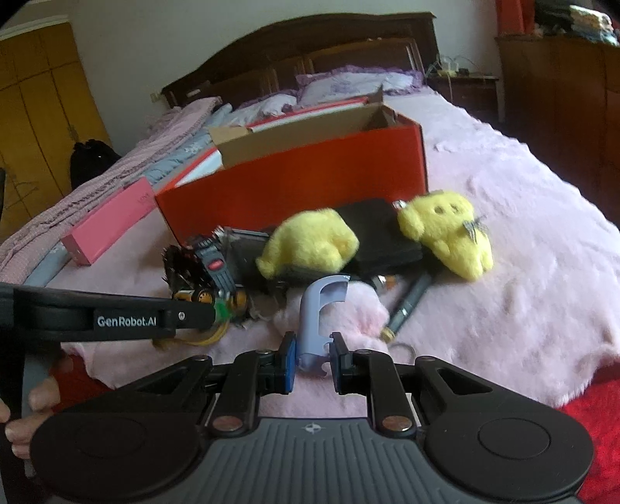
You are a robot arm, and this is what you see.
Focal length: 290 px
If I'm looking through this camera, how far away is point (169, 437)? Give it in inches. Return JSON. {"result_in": 1.8}
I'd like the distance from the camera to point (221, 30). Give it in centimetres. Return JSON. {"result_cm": 152.5}
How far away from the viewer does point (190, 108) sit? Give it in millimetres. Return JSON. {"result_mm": 1594}
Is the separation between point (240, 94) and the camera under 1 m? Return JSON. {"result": false}
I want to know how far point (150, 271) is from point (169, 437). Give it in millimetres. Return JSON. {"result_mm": 448}
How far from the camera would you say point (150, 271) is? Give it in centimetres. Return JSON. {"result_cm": 42.4}
